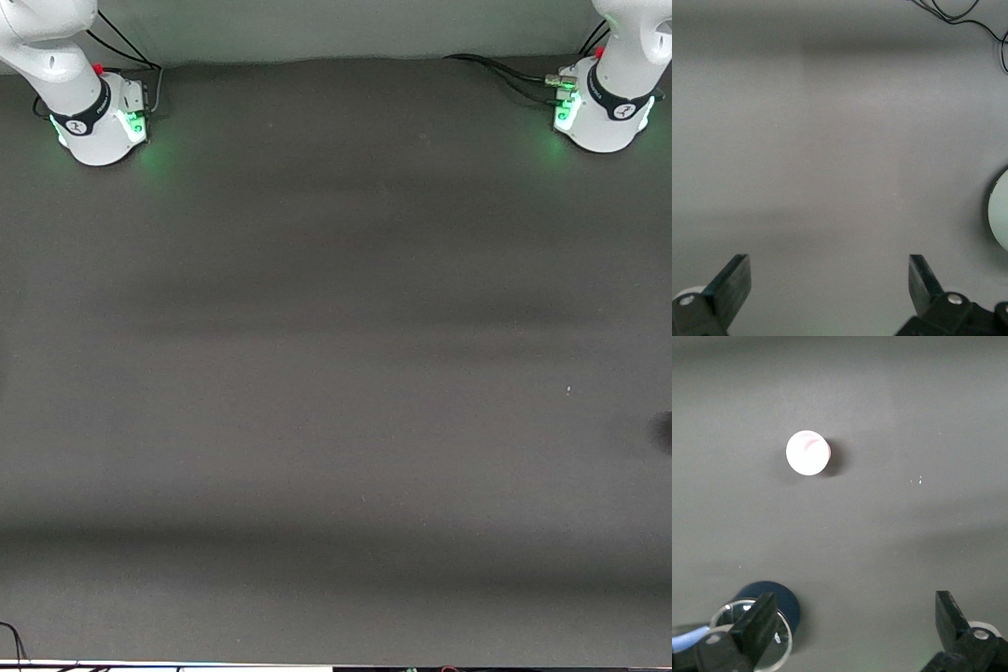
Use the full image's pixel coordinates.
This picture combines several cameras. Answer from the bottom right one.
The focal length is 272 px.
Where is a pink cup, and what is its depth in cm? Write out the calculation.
Position in the image: (808, 453)
Opposite edges: (791, 436), (823, 469)
Span in the image = sqrt((823 - 791)^2 + (469 - 436)^2) = 46 px
Real span ≈ 7.9 cm
Depth = focal length * real span / span in the image = 272 * 7.9 / 46 = 46.7 cm
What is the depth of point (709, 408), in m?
0.54
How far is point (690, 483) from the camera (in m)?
0.57
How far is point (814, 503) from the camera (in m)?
0.58
